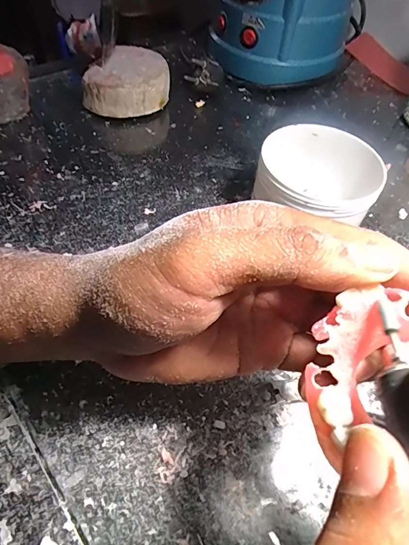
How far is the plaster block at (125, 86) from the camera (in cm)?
39.7
